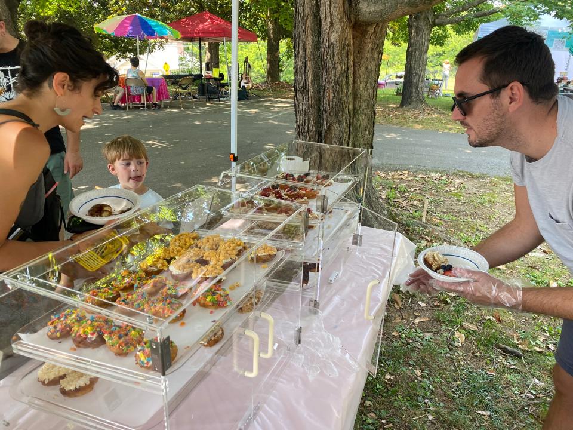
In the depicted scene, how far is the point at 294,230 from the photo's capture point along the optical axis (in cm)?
178

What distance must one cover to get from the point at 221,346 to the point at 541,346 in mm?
2999

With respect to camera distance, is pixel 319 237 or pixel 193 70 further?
pixel 193 70

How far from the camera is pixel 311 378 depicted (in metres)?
1.53

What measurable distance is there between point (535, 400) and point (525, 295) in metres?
1.52

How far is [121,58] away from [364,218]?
21.6 meters

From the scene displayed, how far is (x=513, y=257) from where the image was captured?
6.94 feet

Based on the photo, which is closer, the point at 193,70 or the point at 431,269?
the point at 431,269

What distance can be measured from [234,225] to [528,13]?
13.9m

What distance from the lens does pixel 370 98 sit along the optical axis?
396 cm

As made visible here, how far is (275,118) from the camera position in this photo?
1152 cm

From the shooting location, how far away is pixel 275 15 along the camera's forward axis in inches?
516

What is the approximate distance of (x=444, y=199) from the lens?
6059 mm

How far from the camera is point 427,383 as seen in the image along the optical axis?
9.16 feet

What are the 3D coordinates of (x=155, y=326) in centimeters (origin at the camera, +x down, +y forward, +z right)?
(28, 101, -33)

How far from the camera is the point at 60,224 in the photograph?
2.17 metres

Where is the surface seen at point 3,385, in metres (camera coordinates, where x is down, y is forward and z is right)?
(0.55, 1.28, -0.91)

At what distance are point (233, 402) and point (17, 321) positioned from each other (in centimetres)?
74

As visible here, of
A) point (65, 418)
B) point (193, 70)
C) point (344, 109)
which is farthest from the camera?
point (193, 70)

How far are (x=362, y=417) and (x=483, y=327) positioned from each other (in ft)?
4.98

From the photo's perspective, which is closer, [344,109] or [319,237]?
[319,237]

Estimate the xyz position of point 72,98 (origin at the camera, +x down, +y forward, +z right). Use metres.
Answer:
(-0.48, 1.64, -0.88)

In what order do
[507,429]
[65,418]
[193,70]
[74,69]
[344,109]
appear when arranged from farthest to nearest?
[193,70] > [344,109] > [507,429] > [74,69] > [65,418]
